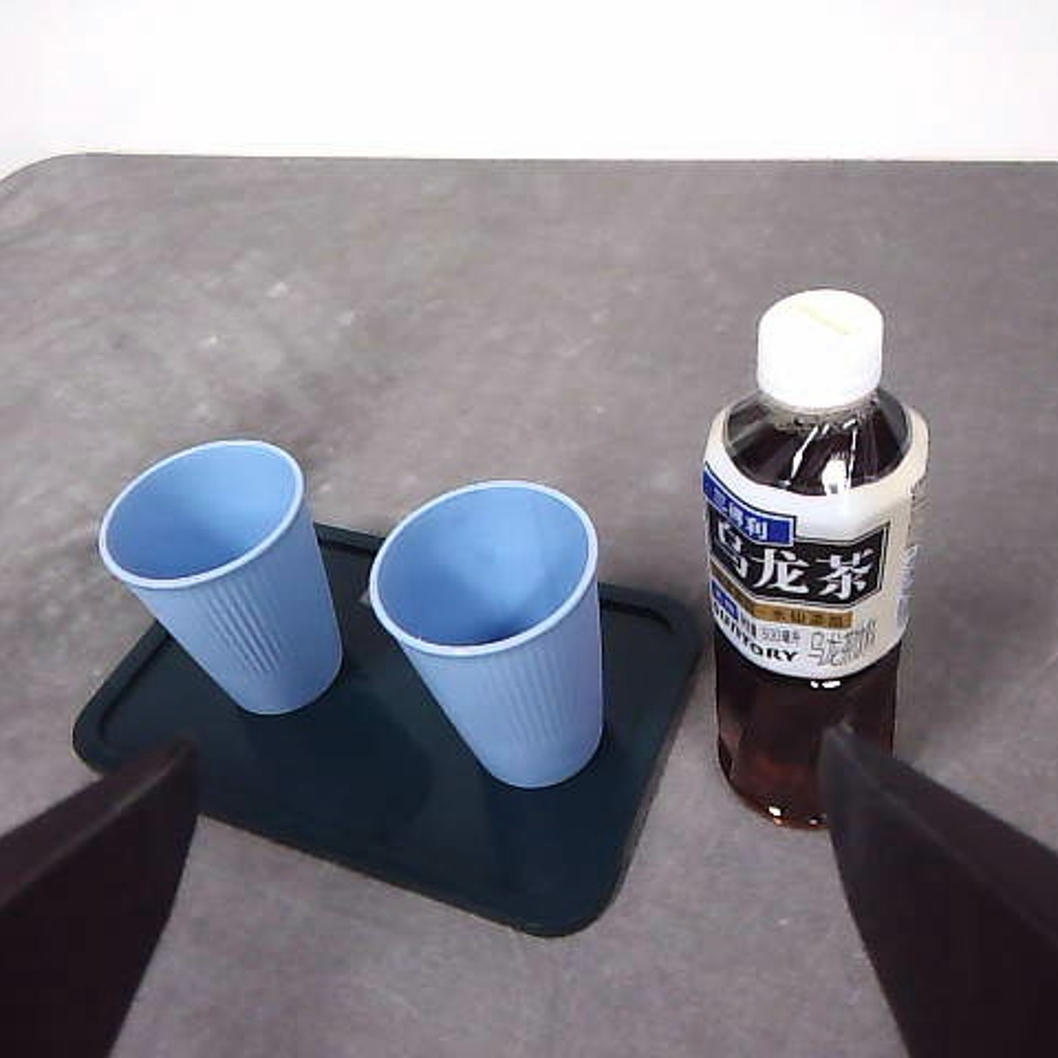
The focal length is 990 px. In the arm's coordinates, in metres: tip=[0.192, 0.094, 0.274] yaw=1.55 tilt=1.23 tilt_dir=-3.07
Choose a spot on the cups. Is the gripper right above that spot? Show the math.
Cups: at (223, 569)
Spot straight below the gripper: below the image
Gap right in the image ~ -0.142 m
Gap up in the image ~ 0.197 m
Image right, in the arm's axes = (cos(yaw), sin(yaw)) = (cos(1.55), sin(1.55)) = (0.021, 1.000)
Image up, in the arm's axes = (-sin(yaw), cos(yaw)) = (-1.000, 0.021)
Move = gap right * image right + gap up * image up = -0.142 * (0.021, 1.000) + 0.197 * (-1.000, 0.021) = (-0.200, -0.138) m
Target = tip + move = (0.192, 0.094) + (-0.200, -0.138) = (-0.008, -0.044) m
Distance to move = sqrt((-0.200)**2 + (-0.138)**2) = 0.243 m
Lined up (within 0.02 m)? 0.243 >= 0.02, so no
